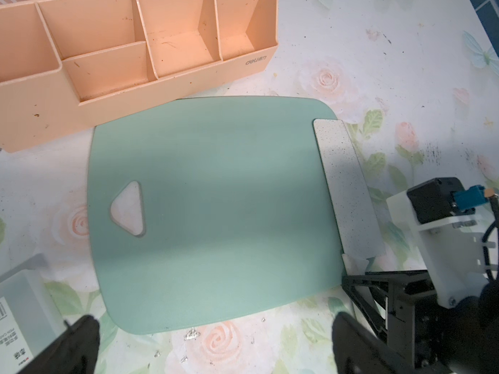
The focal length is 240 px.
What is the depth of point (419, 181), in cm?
36.4
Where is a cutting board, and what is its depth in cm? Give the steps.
Position in the image: (235, 249)
Endpoints: (89, 220), (332, 207)
Size in pixels = √((332 - 89)² + (220 - 207)²) = 243 px
Real size ≈ 29.1 cm
Depth = focal length · real size / size in pixels = 240 · 29.1 / 243 = 28.7 cm
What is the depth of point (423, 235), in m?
0.20
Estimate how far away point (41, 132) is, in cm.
23.8
